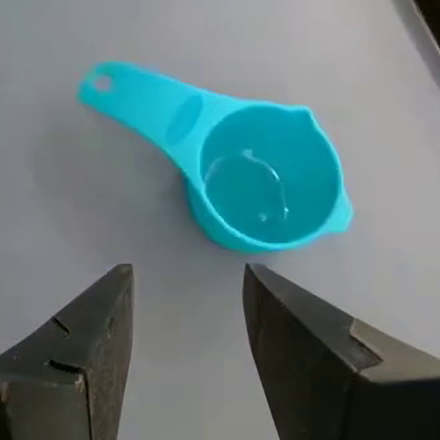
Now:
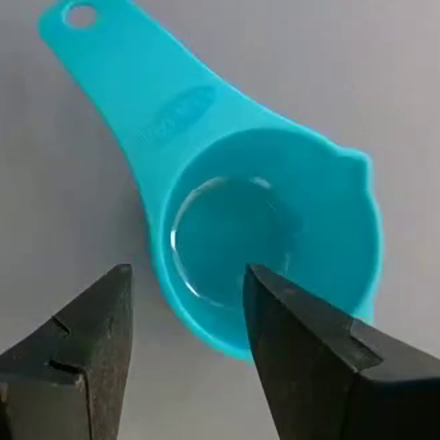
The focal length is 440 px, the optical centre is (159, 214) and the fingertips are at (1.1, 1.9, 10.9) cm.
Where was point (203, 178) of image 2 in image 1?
[212, 158]
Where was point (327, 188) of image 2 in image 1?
[290, 138]
